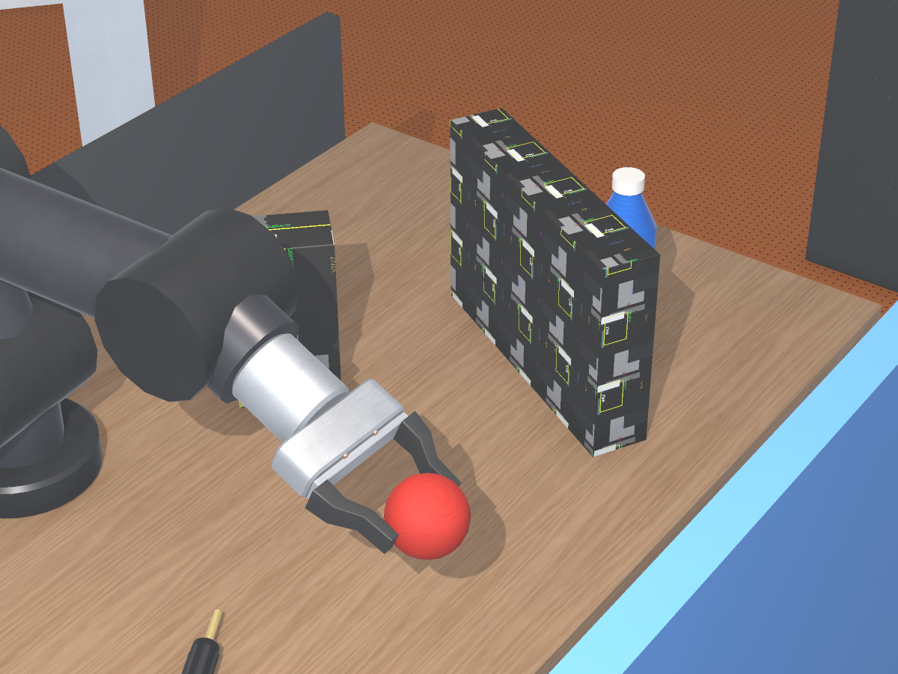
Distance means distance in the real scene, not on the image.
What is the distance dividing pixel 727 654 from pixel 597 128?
9.923ft

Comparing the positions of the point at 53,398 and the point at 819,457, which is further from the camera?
the point at 53,398

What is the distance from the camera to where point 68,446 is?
158.5cm

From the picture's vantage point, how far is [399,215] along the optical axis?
6.451 ft

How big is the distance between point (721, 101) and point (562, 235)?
7.460 feet

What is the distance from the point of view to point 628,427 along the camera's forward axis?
1625 mm

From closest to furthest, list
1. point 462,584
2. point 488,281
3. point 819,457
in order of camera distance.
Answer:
point 819,457 < point 462,584 < point 488,281

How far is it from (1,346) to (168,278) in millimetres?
229

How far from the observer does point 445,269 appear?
1.877m

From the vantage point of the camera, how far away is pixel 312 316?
1.639 metres

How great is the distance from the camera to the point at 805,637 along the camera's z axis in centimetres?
77.3

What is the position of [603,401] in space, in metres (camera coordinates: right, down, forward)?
(0.137, 0.057, 1.593)

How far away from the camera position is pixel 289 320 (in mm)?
1381

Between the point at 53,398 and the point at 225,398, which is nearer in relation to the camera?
the point at 225,398

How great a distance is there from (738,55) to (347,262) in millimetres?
2230

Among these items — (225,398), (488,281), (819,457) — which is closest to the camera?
(819,457)

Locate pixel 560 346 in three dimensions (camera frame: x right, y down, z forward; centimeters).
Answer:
(10.1, 0.8, 162.5)

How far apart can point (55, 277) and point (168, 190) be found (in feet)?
1.860

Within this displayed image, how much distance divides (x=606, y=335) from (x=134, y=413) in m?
0.455

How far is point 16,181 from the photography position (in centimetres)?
143.8

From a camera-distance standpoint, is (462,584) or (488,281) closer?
(462,584)

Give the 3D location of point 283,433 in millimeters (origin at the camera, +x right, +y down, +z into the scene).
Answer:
(-124, 72, 1356)

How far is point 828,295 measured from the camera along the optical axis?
183.6cm
